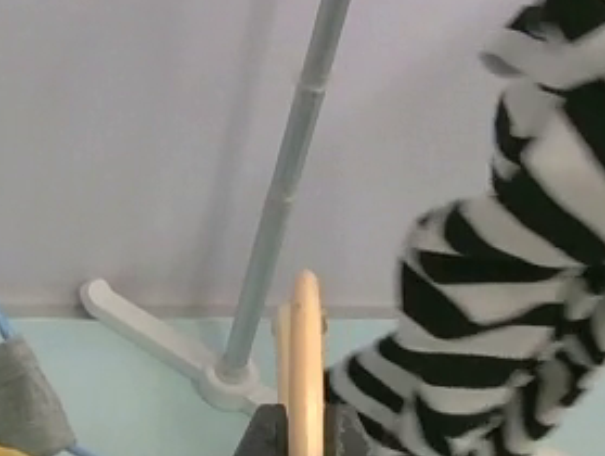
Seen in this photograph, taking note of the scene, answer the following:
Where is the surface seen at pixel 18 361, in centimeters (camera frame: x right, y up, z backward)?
(-10.6, -5.0, -31.4)

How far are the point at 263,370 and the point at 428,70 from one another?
348 millimetres

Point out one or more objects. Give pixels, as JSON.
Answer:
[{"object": "hanger", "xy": [302, 350]}]

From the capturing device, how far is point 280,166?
0.688 m

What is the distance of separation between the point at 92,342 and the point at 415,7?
1.501ft

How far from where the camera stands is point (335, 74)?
82.2 cm

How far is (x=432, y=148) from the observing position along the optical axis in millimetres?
915

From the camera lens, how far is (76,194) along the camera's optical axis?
0.831 metres

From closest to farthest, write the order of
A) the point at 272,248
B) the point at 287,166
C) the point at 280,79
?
1. the point at 287,166
2. the point at 272,248
3. the point at 280,79

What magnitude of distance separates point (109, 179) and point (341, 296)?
0.332m

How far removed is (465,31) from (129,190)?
359mm

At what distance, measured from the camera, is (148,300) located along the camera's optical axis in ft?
3.116

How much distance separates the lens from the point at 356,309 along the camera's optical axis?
1.030m

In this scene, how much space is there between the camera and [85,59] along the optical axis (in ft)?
2.448

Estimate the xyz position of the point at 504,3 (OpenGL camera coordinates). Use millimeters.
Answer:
(191, 210, -823)

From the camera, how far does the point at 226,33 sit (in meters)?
0.766

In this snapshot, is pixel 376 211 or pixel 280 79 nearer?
pixel 280 79

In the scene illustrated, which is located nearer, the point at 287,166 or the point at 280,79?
the point at 287,166
